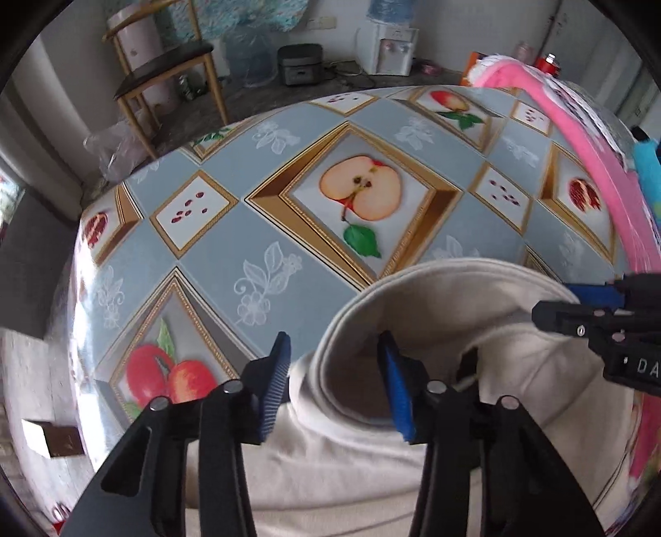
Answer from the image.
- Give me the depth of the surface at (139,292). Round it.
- 16 cm
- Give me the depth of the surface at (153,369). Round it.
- 14 cm
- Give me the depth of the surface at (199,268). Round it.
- 17 cm
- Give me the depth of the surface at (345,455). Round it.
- 12 cm
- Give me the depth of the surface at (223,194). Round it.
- 19 cm
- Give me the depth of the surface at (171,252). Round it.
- 17 cm
